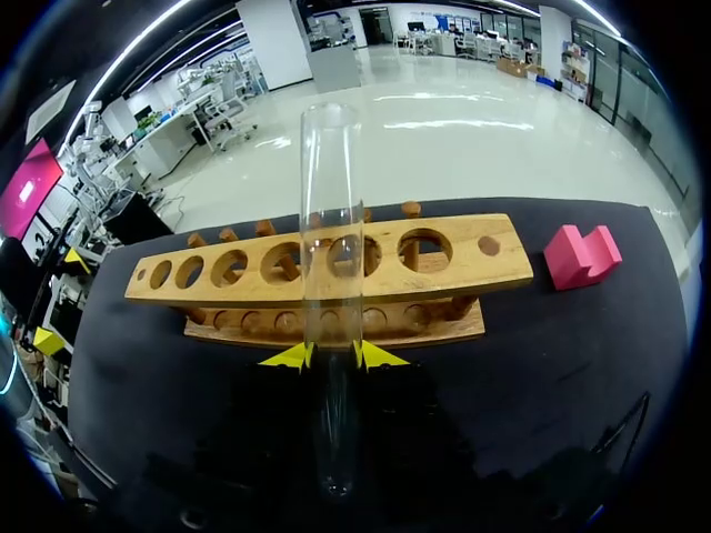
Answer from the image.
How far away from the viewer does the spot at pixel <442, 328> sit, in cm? 13.6 centimetres
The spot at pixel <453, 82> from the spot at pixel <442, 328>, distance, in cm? 399.8 centimetres
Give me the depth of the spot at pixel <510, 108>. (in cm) 193.7 centimetres
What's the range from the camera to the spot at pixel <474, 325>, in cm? 13.1 centimetres
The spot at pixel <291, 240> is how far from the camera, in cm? 10.5 centimetres
